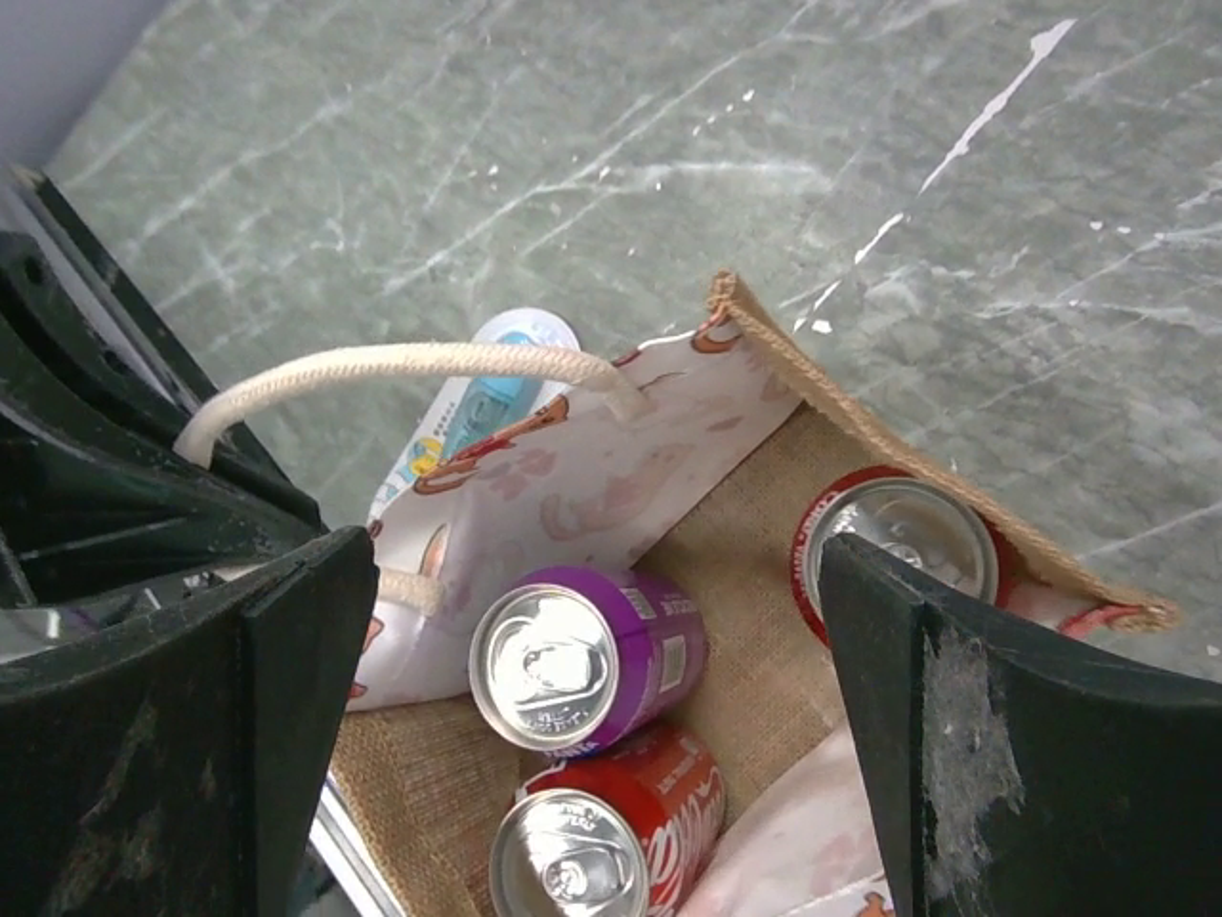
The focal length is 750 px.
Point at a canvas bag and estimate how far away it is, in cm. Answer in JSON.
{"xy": [426, 778], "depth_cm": 25.4}
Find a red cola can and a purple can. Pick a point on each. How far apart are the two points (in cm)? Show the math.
Red cola can: pixel (608, 835), depth ≈ 23.4 cm
Purple can: pixel (583, 650), depth ≈ 24.5 cm
Difference across the image ≈ 5.6 cm
Depth difference = 24.5 - 23.4 = 1.1 cm
Total distance = √(difference across the image² + depth difference²) = √(5.6² + 1.1²) = 5.7 cm
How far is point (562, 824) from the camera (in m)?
0.24
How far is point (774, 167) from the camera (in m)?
0.37
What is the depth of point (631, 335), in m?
0.38
